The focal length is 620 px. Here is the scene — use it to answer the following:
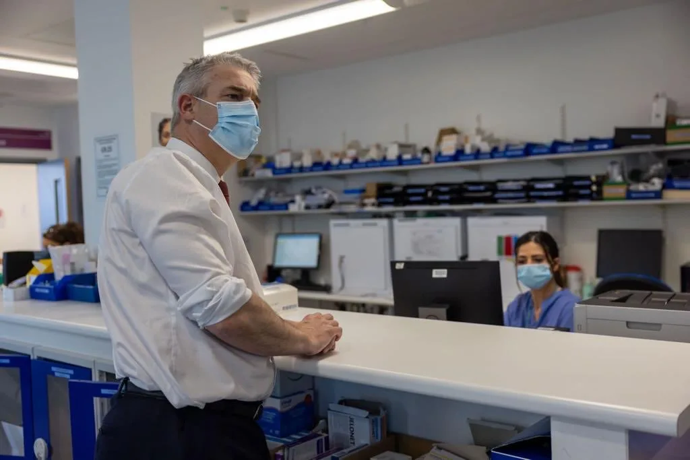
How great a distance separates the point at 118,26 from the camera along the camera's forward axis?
3057mm

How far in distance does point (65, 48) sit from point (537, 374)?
4.59m

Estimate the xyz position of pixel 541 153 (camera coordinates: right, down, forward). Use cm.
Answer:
(138, -54, 436)

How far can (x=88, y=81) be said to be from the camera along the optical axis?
3217 mm

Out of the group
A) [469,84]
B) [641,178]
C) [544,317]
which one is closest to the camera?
[544,317]

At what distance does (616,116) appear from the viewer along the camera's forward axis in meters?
4.39

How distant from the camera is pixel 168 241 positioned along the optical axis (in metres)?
1.25

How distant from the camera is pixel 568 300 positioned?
9.29 ft

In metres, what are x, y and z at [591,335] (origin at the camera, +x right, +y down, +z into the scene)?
(0.62, 0.27, 1.57)

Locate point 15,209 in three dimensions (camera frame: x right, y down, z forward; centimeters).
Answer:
(-414, -25, 782)

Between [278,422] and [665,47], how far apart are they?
3737mm

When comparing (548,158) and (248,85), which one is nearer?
(248,85)

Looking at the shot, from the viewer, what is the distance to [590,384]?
114 centimetres

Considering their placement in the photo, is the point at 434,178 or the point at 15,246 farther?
the point at 15,246

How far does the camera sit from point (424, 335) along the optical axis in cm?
164

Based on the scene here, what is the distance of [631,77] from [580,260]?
1.33 metres

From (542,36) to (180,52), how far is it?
2.78 meters

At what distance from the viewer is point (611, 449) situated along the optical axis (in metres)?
1.05

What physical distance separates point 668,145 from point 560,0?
3.77 feet

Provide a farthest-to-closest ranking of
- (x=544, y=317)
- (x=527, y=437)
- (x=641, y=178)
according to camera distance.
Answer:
1. (x=641, y=178)
2. (x=544, y=317)
3. (x=527, y=437)

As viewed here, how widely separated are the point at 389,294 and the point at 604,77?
2281 millimetres

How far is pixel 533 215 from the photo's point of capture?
4.56 metres
